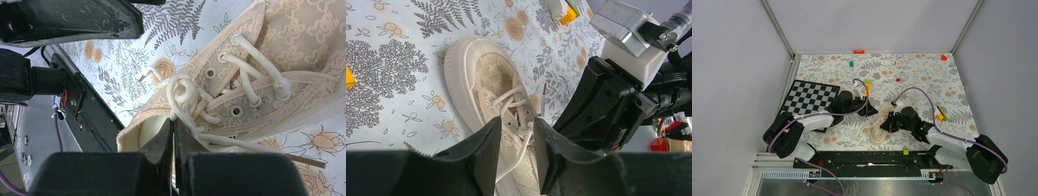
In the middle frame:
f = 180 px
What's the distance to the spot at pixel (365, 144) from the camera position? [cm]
about 16.7 centimetres

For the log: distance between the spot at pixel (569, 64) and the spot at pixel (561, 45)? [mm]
about 50 millimetres

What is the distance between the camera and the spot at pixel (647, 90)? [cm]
about 18.4 centimetres

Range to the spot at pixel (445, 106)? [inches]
about 8.7 inches

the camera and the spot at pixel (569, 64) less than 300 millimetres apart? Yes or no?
no

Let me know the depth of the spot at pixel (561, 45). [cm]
about 42.0 centimetres

